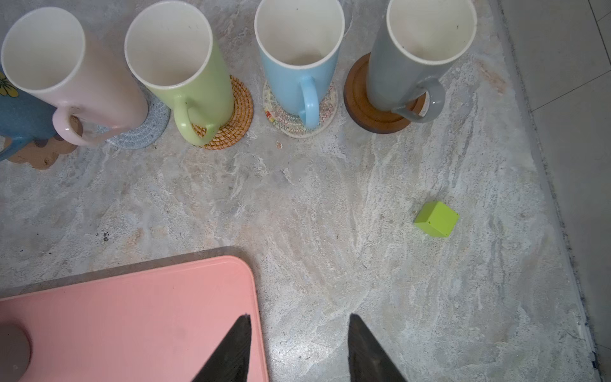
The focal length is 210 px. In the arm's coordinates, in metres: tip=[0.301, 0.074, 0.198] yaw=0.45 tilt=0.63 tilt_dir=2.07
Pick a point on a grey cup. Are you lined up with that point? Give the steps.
Grey cup: at (413, 66)
Where the gripper would land if lowered straight down: (302, 269)
Error right in the picture ≈ 0.102 m
Error up in the picture ≈ 0.182 m
Picture right, in the arm's axes = (cos(yaw), sin(yaw)) = (cos(0.45), sin(0.45)) = (0.900, 0.435)
Picture up, in the arm's axes = (-sin(yaw), cos(yaw)) = (-0.435, 0.900)
Move = error right * picture right + error up * picture up = 0.102 * (0.900, 0.435) + 0.182 * (-0.435, 0.900) = (0.013, 0.208) m
Goal = tip + move = (0.301, 0.074) + (0.013, 0.208) = (0.314, 0.282) m
Distance to move = sqrt(0.013^2 + 0.208^2) = 0.208 m
Lined up (within 0.02 m)? 0.208 >= 0.02, so no
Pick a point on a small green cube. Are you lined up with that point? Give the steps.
Small green cube: at (436, 220)
Where the gripper would land if lowered straight down: (302, 269)
Error right in the picture ≈ 0.160 m
Error up in the picture ≈ 0.058 m
Picture right, in the arm's axes = (cos(yaw), sin(yaw)) = (cos(0.45), sin(0.45)) = (0.900, 0.435)
Picture up, in the arm's axes = (-sin(yaw), cos(yaw)) = (-0.435, 0.900)
Move = error right * picture right + error up * picture up = 0.160 * (0.900, 0.435) + 0.058 * (-0.435, 0.900) = (0.119, 0.122) m
Goal = tip + move = (0.301, 0.074) + (0.119, 0.122) = (0.420, 0.196) m
Distance to move = sqrt(0.119^2 + 0.122^2) = 0.170 m
Lined up (within 0.02 m)? 0.170 >= 0.02, so no
